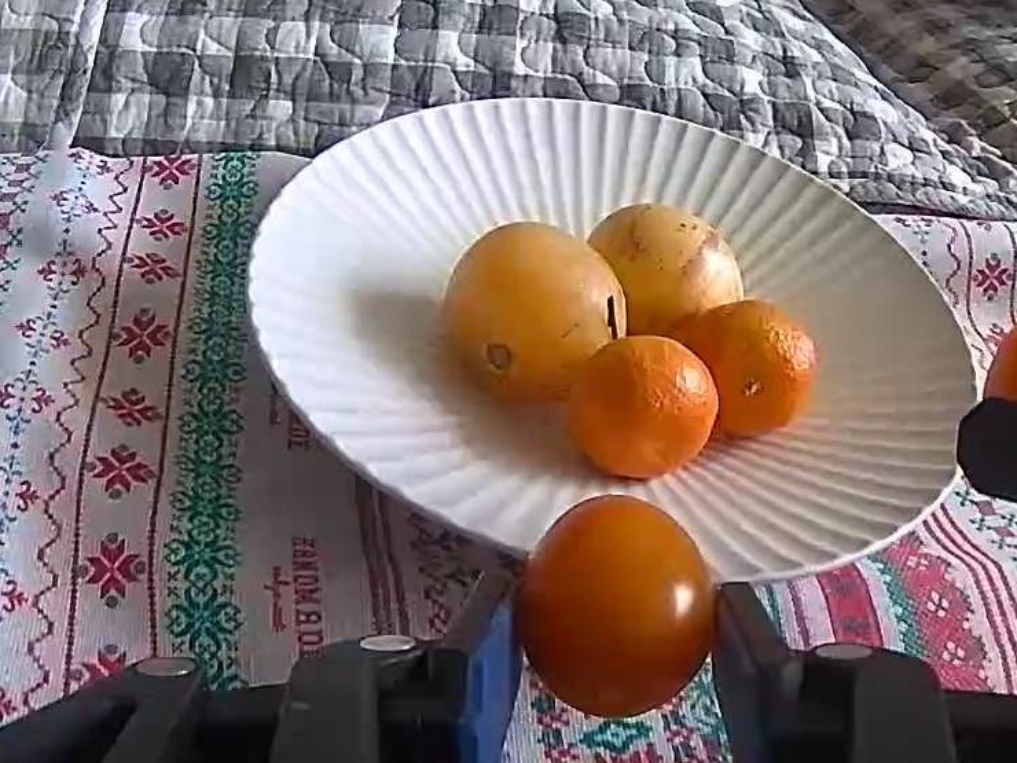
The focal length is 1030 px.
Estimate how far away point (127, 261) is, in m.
0.292
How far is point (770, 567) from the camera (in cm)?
22.2
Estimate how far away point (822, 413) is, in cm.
29.8
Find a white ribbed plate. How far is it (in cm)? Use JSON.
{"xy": [358, 248], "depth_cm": 29.3}
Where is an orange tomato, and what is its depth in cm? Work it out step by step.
Position in the image: (617, 589)
Edges: (556, 693), (677, 523)
Size in the image = sqrt((677 - 556)^2 + (693 - 523)^2) = 209 px
Real size: about 3.0 cm
Distance = focal length * real size / size in the image = 1030 * 3.0 / 209 = 14.8 cm
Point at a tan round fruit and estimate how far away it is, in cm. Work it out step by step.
Position in the image: (533, 303)
Edges: (468, 371), (590, 247)
Size in the image = sqrt((590 - 468)^2 + (371 - 247)^2) = 174 px
Real size: about 4.7 cm
Distance = focal length * real size / size in the image = 1030 * 4.7 / 174 = 27.8 cm
